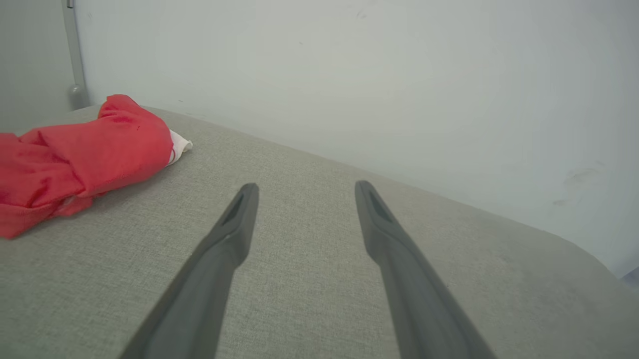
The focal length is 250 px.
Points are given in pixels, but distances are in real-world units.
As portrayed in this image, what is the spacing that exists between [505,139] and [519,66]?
0.183 meters

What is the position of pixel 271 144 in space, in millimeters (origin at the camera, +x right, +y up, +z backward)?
(-86, 52, -462)

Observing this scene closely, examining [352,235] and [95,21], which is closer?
[352,235]

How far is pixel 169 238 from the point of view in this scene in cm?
22.9

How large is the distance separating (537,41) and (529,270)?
49.0cm

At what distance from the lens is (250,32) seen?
55.2cm

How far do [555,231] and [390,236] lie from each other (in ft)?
3.399

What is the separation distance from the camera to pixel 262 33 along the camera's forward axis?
55.2cm

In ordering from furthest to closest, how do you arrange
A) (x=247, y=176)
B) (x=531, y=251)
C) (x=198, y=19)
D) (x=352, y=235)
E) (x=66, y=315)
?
(x=198, y=19) > (x=531, y=251) > (x=247, y=176) > (x=352, y=235) > (x=66, y=315)

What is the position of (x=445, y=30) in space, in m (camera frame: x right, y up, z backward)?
(0.275, 0.306, -0.517)

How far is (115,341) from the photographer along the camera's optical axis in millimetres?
159

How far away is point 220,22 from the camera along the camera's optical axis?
547 millimetres

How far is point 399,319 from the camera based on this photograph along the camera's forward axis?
6.1cm

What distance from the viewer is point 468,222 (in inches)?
16.74

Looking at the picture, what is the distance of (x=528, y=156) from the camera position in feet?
2.112

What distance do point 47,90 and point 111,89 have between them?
0.134 metres

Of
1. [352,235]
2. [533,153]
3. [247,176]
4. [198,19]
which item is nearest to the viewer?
[352,235]

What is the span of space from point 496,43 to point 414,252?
65.5 cm

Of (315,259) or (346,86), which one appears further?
(346,86)

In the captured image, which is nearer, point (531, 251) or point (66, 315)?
point (66, 315)

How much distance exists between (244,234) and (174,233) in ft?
0.634

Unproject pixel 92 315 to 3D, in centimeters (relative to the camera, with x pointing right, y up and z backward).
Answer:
(-16.1, -10.3, -16.6)

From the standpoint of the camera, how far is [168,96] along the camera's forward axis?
651 millimetres
